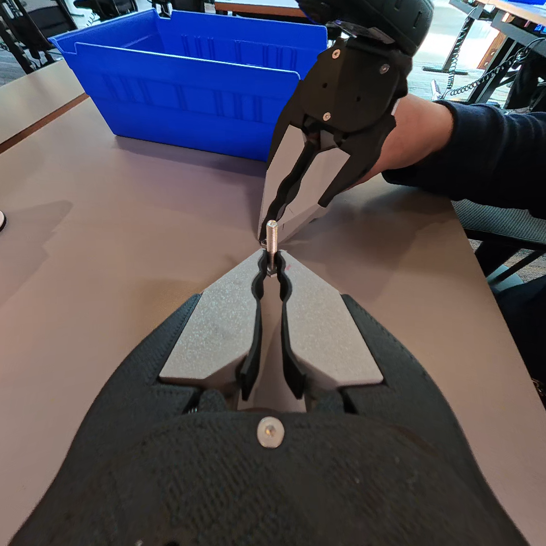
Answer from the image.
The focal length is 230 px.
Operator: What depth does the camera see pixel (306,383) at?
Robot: roughly 2.8in
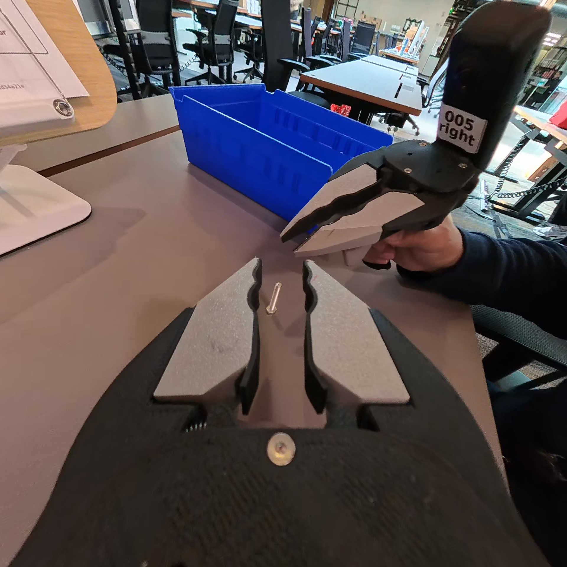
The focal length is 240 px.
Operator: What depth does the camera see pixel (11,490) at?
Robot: roughly 5.3in
